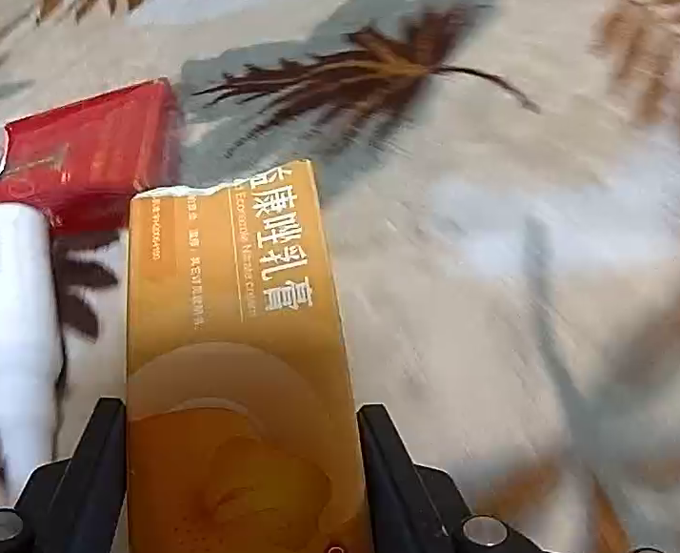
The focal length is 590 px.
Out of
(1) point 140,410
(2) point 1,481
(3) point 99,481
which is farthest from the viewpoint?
(2) point 1,481

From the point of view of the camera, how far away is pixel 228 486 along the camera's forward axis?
10.2 centimetres

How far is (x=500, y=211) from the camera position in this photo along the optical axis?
17.5 centimetres

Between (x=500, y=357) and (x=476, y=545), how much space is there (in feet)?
0.255

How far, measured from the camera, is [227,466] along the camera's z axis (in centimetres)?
10.4

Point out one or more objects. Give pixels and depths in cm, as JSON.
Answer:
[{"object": "red carton", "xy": [94, 159], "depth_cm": 18.9}, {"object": "orange medicine box", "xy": [242, 407], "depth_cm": 10.9}]

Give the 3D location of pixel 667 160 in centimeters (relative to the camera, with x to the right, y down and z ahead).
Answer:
(11.4, -3.8, 17.7)

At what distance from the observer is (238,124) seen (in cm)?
21.9

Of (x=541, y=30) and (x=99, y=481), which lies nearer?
(x=99, y=481)

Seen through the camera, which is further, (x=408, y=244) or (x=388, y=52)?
(x=388, y=52)

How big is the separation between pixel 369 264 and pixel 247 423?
7.8 cm

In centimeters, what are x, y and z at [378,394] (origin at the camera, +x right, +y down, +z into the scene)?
(1.1, 3.1, 15.2)

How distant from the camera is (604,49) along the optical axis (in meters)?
0.213

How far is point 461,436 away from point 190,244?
82 millimetres

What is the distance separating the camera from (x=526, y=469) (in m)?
0.135

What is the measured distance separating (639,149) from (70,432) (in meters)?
0.207

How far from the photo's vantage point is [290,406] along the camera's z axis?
108 mm

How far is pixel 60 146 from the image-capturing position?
0.641 feet
